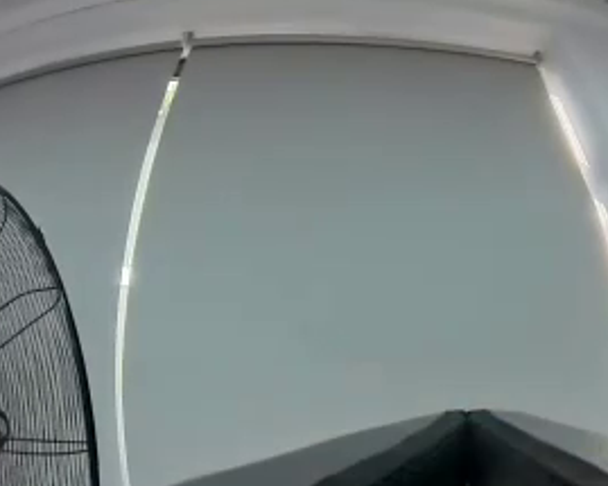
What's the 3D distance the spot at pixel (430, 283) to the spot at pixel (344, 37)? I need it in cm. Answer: 119.7
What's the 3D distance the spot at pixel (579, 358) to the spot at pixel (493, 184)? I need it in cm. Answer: 71.5
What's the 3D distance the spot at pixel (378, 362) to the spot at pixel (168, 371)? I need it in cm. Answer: 60.0
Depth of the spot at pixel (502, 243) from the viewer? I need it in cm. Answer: 102.9
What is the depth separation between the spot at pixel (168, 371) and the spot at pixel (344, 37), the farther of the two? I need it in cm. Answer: 46.6
